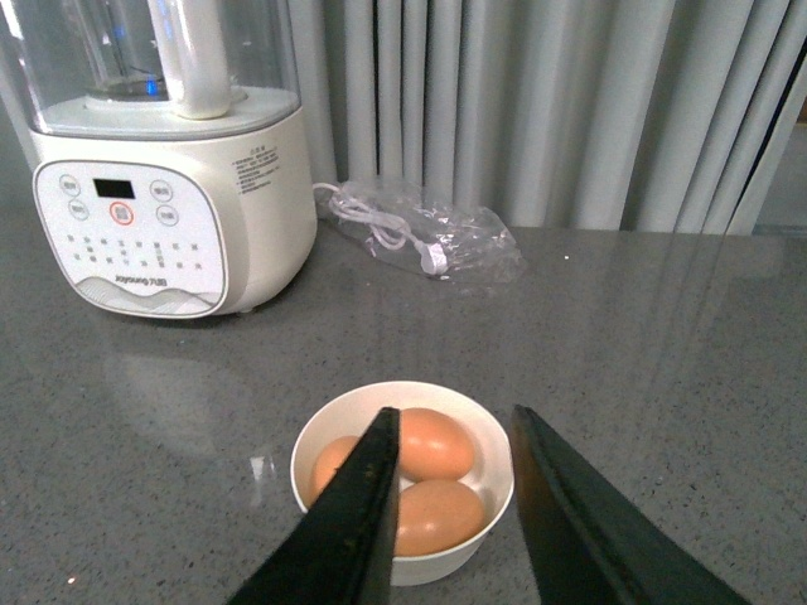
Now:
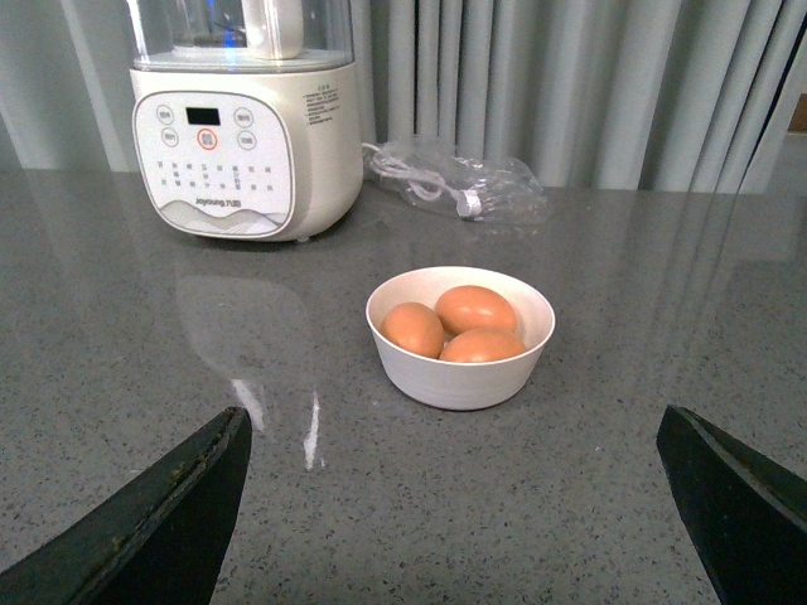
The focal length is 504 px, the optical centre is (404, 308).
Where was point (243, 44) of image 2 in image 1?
[165, 97]
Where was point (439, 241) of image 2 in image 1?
[399, 309]
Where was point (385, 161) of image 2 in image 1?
[345, 203]
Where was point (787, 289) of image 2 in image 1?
[781, 375]
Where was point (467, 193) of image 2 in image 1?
[431, 250]
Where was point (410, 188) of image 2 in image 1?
[371, 236]
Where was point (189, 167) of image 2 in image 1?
[104, 242]
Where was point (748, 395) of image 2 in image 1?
[741, 547]
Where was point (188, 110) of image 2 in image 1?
[96, 181]
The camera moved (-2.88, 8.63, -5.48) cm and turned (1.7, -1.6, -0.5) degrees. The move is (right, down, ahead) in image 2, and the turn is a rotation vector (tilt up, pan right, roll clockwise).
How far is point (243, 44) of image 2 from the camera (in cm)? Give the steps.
Same point in image 1: (165, 97)
Lens distortion: small
Without the rotation = (165, 97) rotated by (-1.7, 1.6, 0.5) degrees = (186, 115)
Parallax in y = 115 - 44 = 71 px
Pixels from centre = 115 - 308 = -193 px
Depth = (focal length · move down - pixels from centre · move ahead) / parallax = (504 · 8.63 - (-193) · (-5.48)) / 71 = (4349.52 - 1057.64) / 71 = 3291.88 / 71 = 46.4 cm
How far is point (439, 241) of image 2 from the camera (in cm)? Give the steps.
Same point in image 1: (399, 309)
Lens distortion: small
Without the rotation = (399, 309) rotated by (-1.7, 1.6, 0.5) degrees = (413, 324)
Parallax in y = 324 - 241 = 83 px
Pixels from centre = 324 - 308 = 16 px
Depth = (focal length · move down - pixels from centre · move ahead) / parallax = (504 · 8.63 - 16 · (-5.48)) / 83 = (4349.52 - (-87.68)) / 83 = 4437.2 / 83 = 53.5 cm
